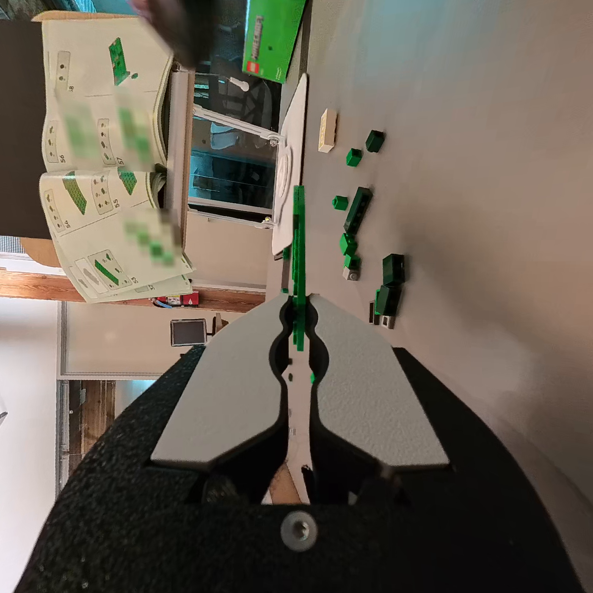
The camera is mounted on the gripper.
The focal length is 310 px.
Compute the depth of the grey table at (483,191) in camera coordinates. 12.7 centimeters
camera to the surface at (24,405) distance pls 327.7 centimeters
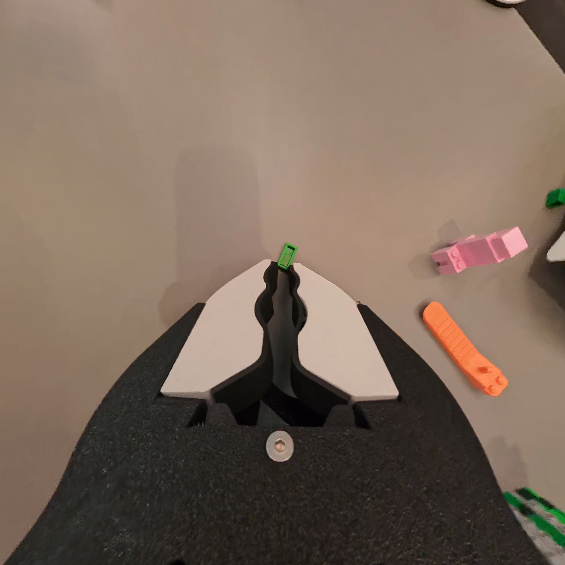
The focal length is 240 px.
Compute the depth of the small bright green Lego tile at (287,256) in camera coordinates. 14.7 centimeters
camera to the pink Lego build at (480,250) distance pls 14.0 centimeters
